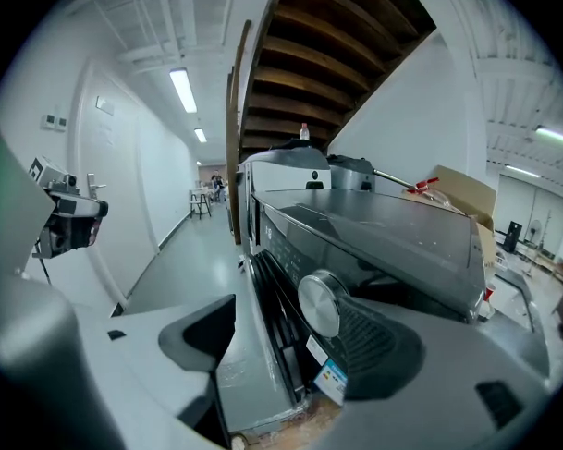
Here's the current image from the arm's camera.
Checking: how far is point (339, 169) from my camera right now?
108.8 centimetres

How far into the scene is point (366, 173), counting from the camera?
108.1 centimetres

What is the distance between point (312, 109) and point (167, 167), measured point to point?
270.3 centimetres

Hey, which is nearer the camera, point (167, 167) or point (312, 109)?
Point (312, 109)

